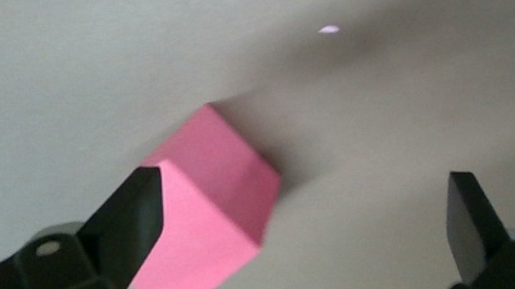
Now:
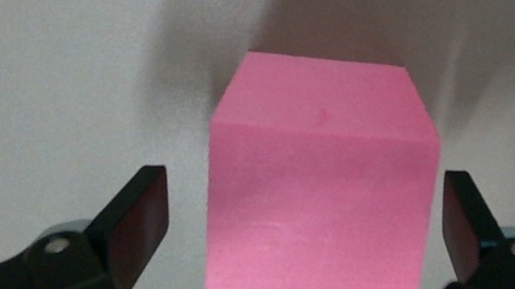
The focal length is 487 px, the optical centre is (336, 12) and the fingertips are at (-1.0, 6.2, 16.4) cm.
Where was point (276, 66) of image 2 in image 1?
[213, 130]
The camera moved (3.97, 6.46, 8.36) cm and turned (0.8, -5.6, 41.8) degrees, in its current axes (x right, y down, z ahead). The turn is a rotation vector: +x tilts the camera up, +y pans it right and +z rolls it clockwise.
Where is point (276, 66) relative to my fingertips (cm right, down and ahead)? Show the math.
Match in image 1: (213, 130)
Lens distortion: small
Without the rotation = (213, 130) rotated by (-0.8, 5.6, -41.8) degrees = (369, 171)
Disparity in y = 171 - 66 = 105 px
Pixels from centre = 171 - 12 = 159 px
Depth = (focal length * move down - pixels from centre * move ahead) / disparity = (487 * 6.46 - 159 * 8.36) / 105 = (3146.02 - 1329.24) / 105 = 1816.78 / 105 = 17.3 cm
Right of the camera = (x - centre x) * depth / focal length = (276 - 336) * 17.3 / 487 = -2.1 cm
Down from the camera = (y - centre y) * depth / focal length = (66 - 12) * 17.3 / 487 = 1.9 cm
Offset = (right, down, depth) - fingertips = (-2.1, 1.9, 17.3) - (-1.0, 6.2, 16.4) = (-1.1, -4.3, 0.9) cm
Between the fingers? no
